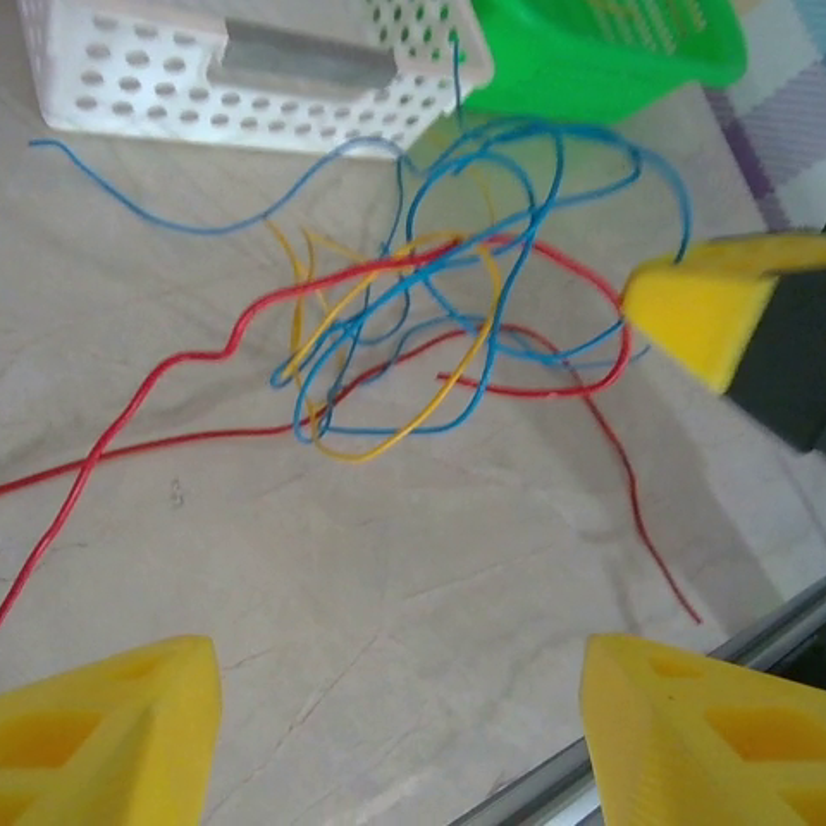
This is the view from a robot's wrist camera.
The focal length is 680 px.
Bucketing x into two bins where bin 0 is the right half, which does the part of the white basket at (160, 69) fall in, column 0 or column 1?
column 1
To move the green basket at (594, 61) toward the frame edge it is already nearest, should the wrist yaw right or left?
left
